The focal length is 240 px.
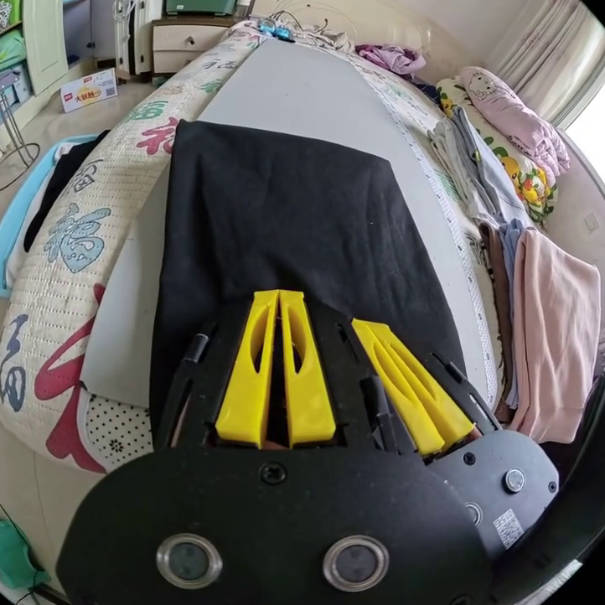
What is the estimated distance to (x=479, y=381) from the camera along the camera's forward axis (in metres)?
0.268

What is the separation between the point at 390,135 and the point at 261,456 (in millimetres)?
641

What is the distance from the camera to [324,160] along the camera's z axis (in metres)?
0.243

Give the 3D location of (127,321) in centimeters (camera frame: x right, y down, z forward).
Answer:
(-13.3, 1.6, 14.9)

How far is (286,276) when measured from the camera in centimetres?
18.8

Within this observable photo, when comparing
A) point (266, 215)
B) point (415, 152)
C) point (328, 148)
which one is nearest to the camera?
point (266, 215)

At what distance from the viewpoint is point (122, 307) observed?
0.151m

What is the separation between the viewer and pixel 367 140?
0.397m

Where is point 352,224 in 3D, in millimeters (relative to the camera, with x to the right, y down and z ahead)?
(52, -79, 232)

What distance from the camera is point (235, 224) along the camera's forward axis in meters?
0.186

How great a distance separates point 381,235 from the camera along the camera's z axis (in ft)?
0.808

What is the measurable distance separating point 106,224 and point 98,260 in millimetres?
42

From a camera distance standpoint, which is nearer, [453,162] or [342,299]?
[342,299]

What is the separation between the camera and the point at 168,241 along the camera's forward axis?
164 millimetres

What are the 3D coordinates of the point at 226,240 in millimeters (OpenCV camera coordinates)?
(-61, -51, 180)

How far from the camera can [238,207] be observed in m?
0.191

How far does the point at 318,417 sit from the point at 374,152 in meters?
0.465

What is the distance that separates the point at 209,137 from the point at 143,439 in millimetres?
286

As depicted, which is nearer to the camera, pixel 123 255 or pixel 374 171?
pixel 123 255

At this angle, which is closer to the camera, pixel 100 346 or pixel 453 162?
pixel 100 346

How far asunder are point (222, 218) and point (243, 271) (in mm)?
52

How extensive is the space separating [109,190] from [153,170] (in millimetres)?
60

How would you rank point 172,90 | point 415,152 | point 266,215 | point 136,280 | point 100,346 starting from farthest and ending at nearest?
point 415,152 → point 172,90 → point 266,215 → point 136,280 → point 100,346
